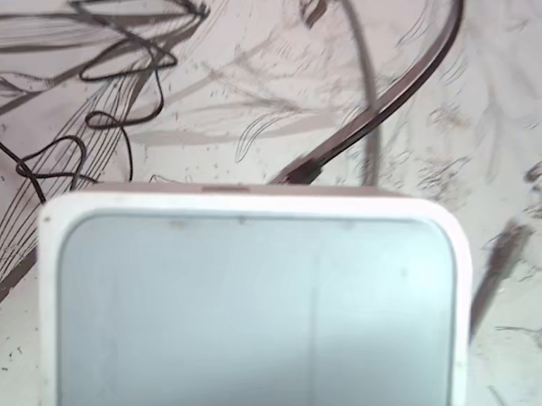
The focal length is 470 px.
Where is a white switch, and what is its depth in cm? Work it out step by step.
Position in the image: (250, 353)
Edge pixels: (41, 399), (464, 399)
Size in pixels = 464 − 41 = 423 px
True size ≈ 6.4 cm
Distance = focal length × true size ÷ size in pixels = 470 × 6.4 ÷ 423 = 7.1 cm
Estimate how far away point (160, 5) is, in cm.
34.0
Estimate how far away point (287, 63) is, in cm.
35.1
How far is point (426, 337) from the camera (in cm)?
7.4
